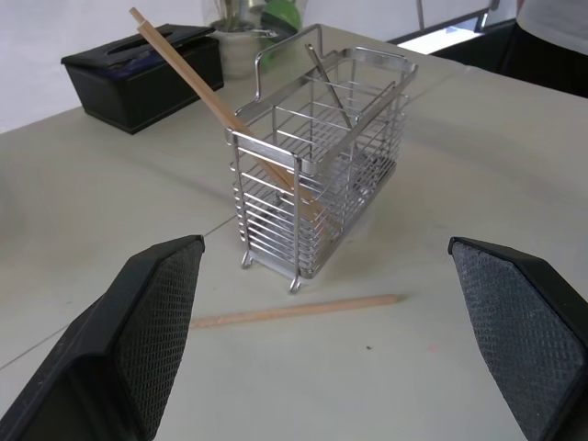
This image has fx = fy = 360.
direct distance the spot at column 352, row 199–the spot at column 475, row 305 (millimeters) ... 281
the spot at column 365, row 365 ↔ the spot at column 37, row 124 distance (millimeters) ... 577
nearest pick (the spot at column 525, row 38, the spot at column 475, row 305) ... spot at column 475, row 305
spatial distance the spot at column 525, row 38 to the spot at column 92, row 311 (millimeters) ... 1090
